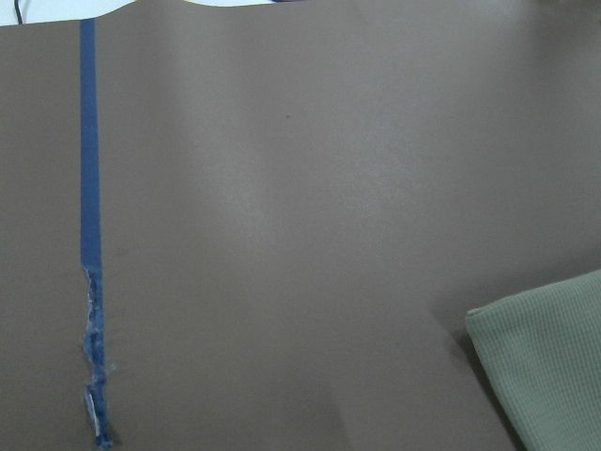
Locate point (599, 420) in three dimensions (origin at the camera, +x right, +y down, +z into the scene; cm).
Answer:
(13.9, 8.9, 20.1)

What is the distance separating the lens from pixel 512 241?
0.248 metres

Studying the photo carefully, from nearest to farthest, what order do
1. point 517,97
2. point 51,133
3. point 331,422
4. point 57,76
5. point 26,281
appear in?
point 331,422 → point 26,281 → point 51,133 → point 57,76 → point 517,97

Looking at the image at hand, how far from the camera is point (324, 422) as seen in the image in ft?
0.637

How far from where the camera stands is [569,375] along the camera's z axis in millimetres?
210

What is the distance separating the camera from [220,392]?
0.197m

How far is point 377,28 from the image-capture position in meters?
0.332

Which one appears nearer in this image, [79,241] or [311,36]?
[79,241]

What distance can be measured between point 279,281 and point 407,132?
0.132 metres

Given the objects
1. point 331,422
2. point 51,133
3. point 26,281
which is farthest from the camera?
point 51,133

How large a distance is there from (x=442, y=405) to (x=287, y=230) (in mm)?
115

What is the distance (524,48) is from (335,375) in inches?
11.39

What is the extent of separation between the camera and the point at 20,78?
0.279 meters

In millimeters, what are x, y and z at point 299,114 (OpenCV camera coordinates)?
(-1, -74, 283)

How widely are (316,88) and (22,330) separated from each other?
220 millimetres

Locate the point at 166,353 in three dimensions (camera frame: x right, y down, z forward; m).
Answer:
(-0.063, 0.059, 0.204)

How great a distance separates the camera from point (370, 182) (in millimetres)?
261

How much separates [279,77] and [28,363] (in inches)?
8.69

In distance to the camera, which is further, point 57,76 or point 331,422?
point 57,76

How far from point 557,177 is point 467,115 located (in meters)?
0.069

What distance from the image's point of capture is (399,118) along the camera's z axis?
288 millimetres

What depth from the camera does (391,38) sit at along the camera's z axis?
12.90 inches

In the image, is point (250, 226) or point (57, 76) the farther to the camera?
point (57, 76)
